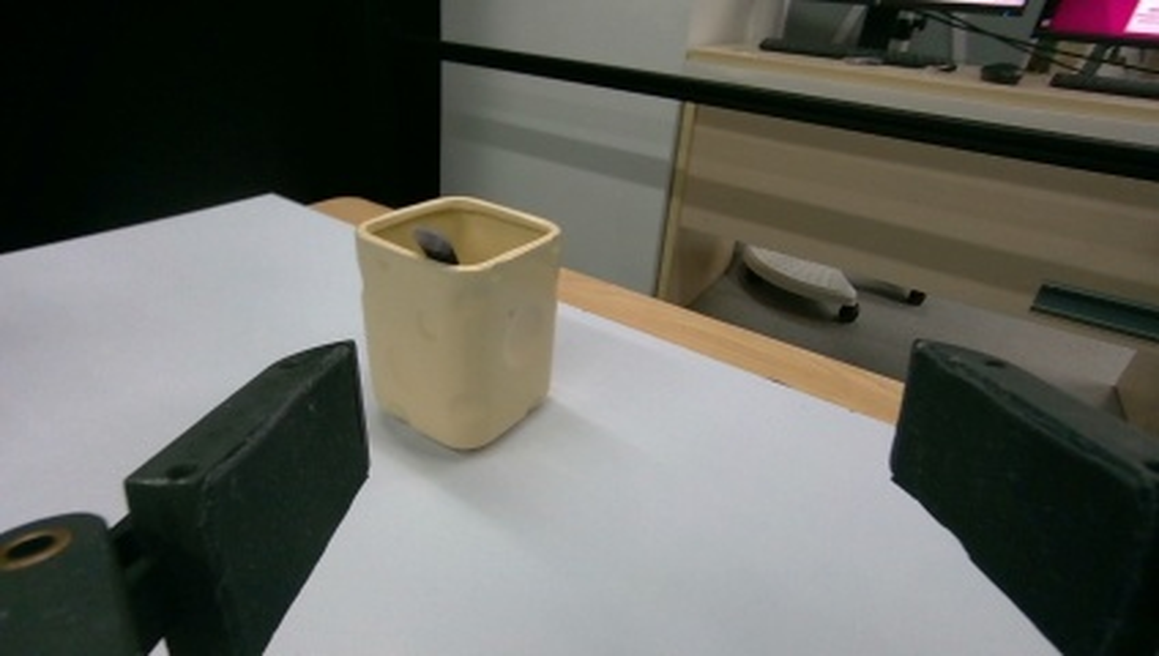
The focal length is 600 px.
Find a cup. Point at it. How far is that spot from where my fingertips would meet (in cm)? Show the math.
Where the fingertips would meet: pixel (625, 362), depth ≈ 11.2 cm
Cup: pixel (460, 318), depth ≈ 26.4 cm
Ahead = object depth − fingertip depth = 26.4 − 11.2 = 15.2 cm
Right of the fingertips ≈ -6.1 cm
Down from the fingertips ≈ -1.1 cm
Straight-line distance = √(ahead² + right² + down²) = √(15.2² + (-6.1)² + (-1.1)²) = 16.4 cm
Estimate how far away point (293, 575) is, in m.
0.07
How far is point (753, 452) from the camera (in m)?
0.33
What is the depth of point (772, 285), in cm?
204.6
